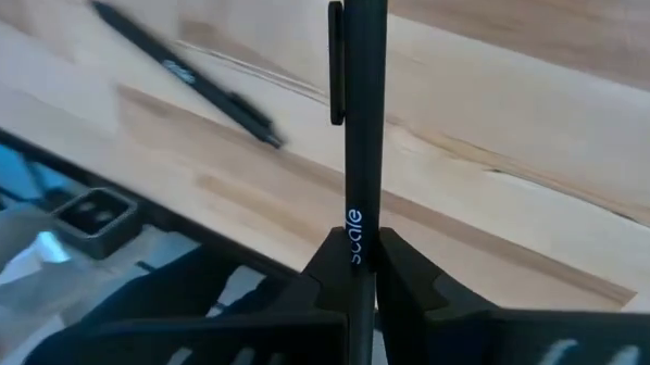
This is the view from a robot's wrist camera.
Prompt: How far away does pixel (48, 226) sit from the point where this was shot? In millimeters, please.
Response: 265 millimeters.

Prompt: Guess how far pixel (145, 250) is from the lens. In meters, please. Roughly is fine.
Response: I'd estimate 0.29 meters.

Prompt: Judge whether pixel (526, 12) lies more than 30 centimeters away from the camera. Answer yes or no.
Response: No

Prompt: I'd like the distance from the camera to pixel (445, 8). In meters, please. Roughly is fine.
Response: The depth is 0.15 meters.

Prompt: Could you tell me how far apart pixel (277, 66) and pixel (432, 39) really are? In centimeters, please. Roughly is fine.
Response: Straight line: 8 centimeters.

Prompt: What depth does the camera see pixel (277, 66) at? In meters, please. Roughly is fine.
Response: 0.19 meters.

